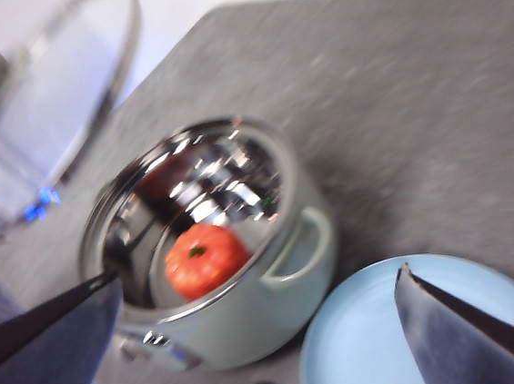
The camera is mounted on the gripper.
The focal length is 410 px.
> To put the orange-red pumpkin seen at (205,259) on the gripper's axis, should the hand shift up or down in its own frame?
Down.
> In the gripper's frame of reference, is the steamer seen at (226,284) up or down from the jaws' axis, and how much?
Down 10.2 centimeters.
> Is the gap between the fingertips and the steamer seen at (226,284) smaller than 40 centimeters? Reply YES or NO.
YES.
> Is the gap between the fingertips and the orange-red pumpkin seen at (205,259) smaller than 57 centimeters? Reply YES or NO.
YES.
